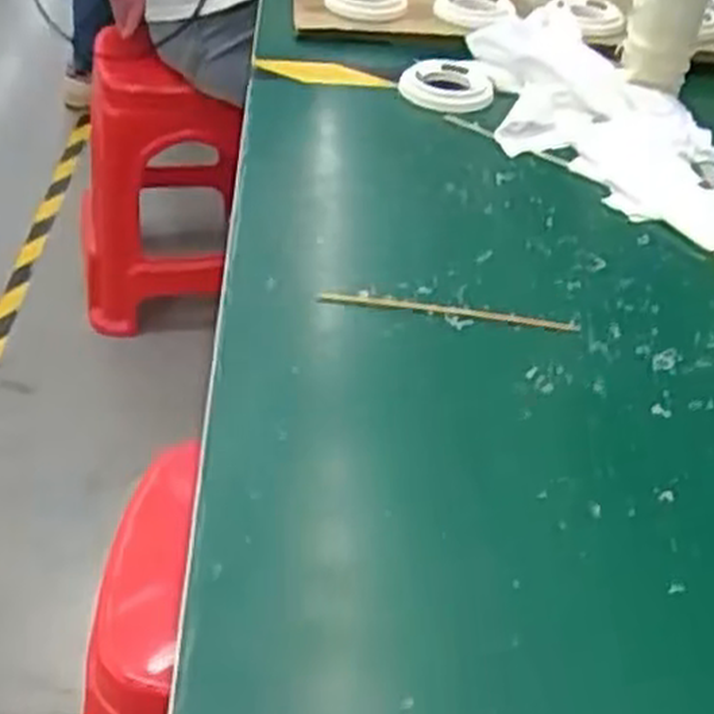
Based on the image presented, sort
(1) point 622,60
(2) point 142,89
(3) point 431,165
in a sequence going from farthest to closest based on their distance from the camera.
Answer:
(2) point 142,89 → (1) point 622,60 → (3) point 431,165

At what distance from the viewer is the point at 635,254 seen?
2.051 feet

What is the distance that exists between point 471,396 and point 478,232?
175mm

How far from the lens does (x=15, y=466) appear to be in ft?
4.862

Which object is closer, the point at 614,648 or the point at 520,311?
the point at 614,648

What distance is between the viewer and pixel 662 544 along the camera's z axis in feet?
1.393

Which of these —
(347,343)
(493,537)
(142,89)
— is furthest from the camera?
(142,89)

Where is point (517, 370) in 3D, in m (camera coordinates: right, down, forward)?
(0.084, 0.007, 0.511)

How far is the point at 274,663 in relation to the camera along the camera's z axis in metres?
0.360

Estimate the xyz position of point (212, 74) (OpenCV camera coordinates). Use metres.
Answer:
(-0.234, -0.457, 1.594)

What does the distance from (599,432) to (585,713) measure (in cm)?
16.2

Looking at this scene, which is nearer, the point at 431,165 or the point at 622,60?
the point at 431,165

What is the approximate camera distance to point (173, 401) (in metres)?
1.523

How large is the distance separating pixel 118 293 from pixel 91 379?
24.9 centimetres

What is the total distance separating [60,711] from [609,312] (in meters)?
0.888

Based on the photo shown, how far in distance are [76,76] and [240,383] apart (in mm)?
2385

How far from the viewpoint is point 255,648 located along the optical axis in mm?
364

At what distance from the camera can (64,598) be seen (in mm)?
1308

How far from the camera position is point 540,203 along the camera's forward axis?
67.2cm

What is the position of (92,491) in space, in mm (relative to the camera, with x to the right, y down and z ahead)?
(-383, 196, 1419)

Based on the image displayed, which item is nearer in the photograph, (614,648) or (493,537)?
(614,648)

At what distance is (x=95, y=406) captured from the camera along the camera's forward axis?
60.55 inches

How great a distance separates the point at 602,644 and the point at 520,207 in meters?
0.360
